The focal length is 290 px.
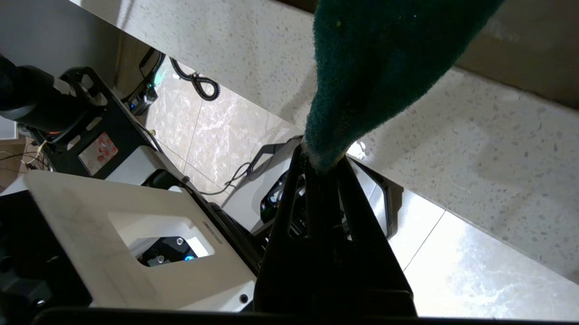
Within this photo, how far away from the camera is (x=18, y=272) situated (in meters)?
0.165

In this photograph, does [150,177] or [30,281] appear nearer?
[30,281]

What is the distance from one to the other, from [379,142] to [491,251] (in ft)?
3.350

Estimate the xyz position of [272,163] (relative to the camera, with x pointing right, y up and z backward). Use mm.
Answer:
(-60, 10, -1040)

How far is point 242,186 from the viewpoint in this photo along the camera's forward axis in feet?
3.603

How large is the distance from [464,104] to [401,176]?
0.074 meters

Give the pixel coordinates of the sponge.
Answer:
(380,68)

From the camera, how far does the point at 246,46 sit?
0.315m

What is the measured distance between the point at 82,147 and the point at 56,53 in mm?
1278

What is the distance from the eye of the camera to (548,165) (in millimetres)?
200

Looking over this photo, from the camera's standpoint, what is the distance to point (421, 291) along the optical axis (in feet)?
3.681

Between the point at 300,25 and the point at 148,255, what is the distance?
384mm

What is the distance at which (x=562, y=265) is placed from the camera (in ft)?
0.676

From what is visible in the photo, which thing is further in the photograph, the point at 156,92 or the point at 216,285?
the point at 156,92

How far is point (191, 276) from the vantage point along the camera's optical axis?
0.278 m

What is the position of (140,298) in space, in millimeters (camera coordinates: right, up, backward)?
(-106, -94, -207)

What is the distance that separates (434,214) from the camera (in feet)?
3.537
